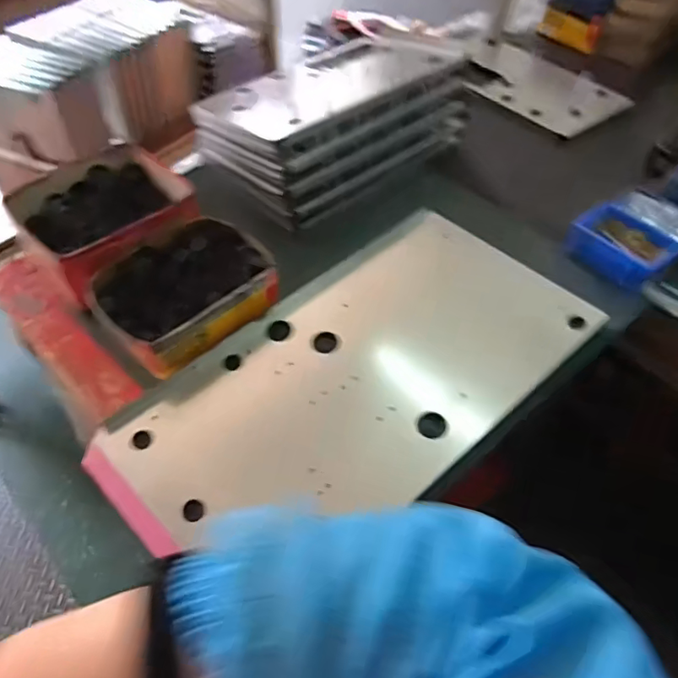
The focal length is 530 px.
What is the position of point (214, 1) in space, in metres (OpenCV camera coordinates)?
(-0.444, -1.152, 2.024)

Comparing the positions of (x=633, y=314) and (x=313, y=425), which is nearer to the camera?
(x=313, y=425)

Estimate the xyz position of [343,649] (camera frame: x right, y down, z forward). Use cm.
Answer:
(0.1, 11.9, 18.4)

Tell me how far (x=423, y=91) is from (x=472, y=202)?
282mm

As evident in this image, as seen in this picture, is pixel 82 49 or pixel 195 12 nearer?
pixel 82 49

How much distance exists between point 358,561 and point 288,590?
3.0 cm

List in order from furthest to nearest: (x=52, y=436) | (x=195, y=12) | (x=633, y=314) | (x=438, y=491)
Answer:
1. (x=195, y=12)
2. (x=52, y=436)
3. (x=633, y=314)
4. (x=438, y=491)

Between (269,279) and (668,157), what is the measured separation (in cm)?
79.4

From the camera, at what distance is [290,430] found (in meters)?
0.69

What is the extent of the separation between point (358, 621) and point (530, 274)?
31.15 inches

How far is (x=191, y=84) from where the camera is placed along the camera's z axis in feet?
5.91

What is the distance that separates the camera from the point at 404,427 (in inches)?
27.77

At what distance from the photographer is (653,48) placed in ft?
4.57

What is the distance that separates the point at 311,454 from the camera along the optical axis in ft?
2.21

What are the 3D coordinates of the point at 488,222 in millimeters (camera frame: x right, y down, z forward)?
(306, -228, 1158)

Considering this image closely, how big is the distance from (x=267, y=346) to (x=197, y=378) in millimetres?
118

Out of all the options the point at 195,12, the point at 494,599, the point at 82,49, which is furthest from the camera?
the point at 195,12

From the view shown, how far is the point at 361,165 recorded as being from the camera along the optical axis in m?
1.01

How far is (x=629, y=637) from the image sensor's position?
0.606 feet

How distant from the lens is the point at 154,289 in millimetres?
782

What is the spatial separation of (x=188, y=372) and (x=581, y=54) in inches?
53.19

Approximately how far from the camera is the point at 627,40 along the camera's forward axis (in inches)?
55.72

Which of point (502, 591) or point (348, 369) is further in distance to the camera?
point (348, 369)
